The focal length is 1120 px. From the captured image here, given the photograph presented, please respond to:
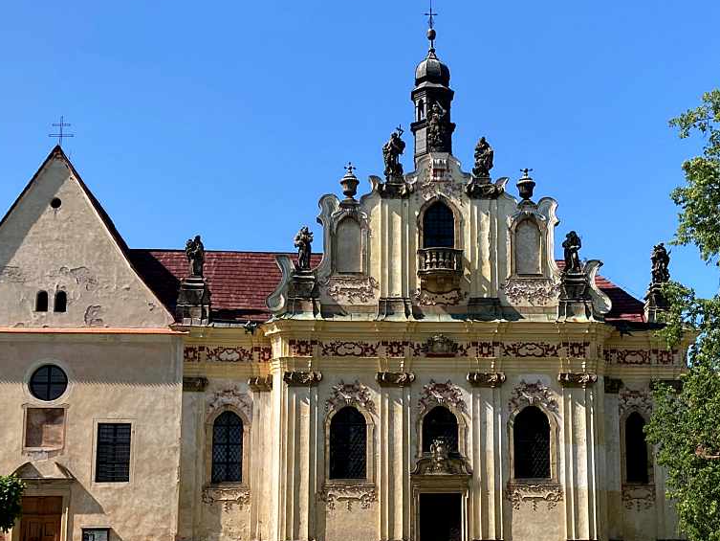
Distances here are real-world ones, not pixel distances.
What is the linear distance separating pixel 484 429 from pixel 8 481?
53.4 feet

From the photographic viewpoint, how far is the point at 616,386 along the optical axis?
40.5 m

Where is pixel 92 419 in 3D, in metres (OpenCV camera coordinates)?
(-9.47, 5.28, 39.74)

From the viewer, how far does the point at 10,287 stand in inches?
1614

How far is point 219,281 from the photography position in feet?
146

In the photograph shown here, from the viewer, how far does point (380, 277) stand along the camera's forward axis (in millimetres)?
40220

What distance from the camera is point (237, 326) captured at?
134 feet

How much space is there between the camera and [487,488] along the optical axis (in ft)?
128

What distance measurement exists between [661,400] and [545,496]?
19.6 feet

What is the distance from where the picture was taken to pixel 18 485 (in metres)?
31.9

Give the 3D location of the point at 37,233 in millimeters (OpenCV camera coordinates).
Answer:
(-11907, -1374, 41680)

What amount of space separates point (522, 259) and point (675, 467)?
10160 mm

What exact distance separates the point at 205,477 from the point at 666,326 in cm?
1676

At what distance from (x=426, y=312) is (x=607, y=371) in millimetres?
6969

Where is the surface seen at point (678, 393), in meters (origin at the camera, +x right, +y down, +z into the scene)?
(11.11, 4.27, 39.09)

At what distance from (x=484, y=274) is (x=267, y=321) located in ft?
26.2

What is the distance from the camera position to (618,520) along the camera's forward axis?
39569 mm

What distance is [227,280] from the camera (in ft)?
147
